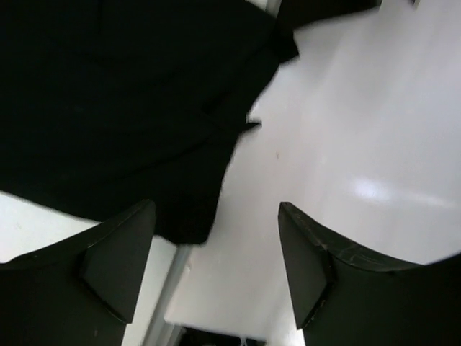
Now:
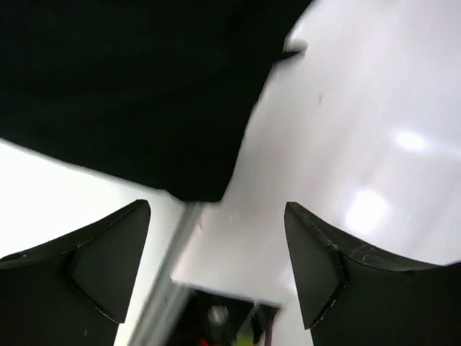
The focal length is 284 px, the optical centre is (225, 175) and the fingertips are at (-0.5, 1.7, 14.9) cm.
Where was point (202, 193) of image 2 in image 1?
[190, 235]
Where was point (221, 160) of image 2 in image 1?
[204, 207]
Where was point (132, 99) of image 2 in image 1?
[132, 163]
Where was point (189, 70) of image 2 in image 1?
[177, 140]
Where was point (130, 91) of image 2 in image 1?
[130, 158]
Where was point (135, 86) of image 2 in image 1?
[134, 154]
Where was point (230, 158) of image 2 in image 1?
[212, 203]
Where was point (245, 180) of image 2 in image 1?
[224, 225]
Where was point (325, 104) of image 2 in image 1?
[282, 159]
